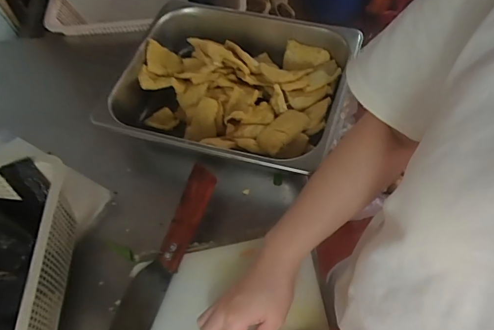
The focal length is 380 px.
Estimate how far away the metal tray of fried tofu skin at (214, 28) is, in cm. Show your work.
Opposite edges: (113, 84), (338, 131)
True size ≈ 33.8 cm
Size in pixels = √((338 − 113)² + (131 − 84)²) = 230 px
Distance from the camera = focal length × true size / size in pixels = 380 × 33.8 / 230 = 55.8 cm
